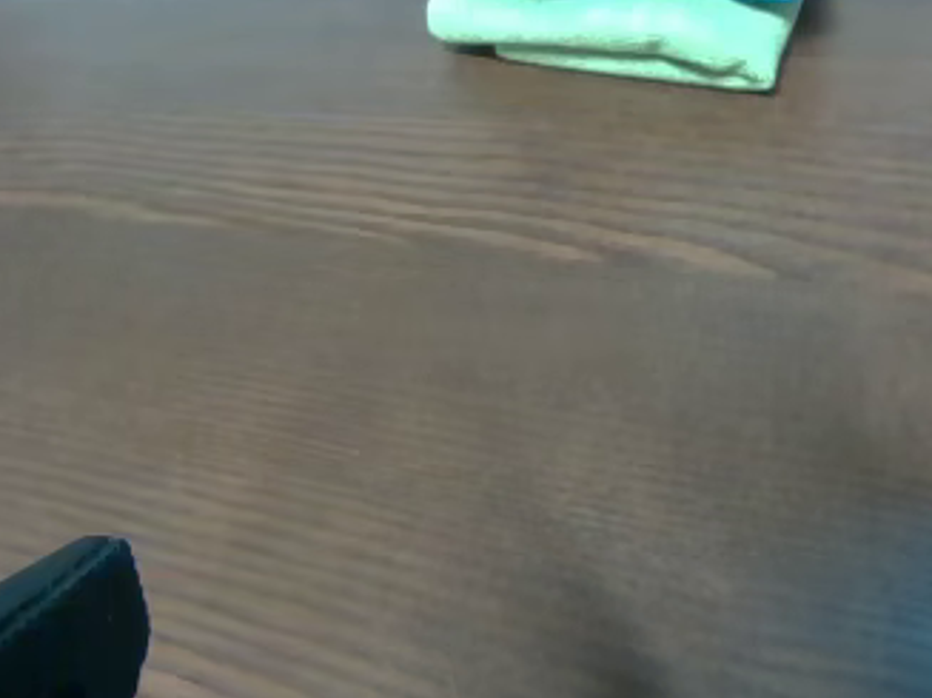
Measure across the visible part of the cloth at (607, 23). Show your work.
Real span ≈ 16.1 cm
Endpoints: (429, 0), (782, 47)
Apparent span = √((782 − 429)² + (47 − 0)²) = 356 px
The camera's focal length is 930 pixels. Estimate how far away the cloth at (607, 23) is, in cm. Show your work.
Distance from the camera = focal length × real span ÷ apparent span = 930 × 16.1 ÷ 356 = 42.1 cm
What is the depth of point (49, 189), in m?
0.409
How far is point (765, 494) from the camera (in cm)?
25.7
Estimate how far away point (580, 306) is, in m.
0.318
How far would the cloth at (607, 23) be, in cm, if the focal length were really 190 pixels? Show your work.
Distance from the camera = focal length × real span ÷ apparent span = 190 × 16.1 ÷ 356 = 8.6 cm
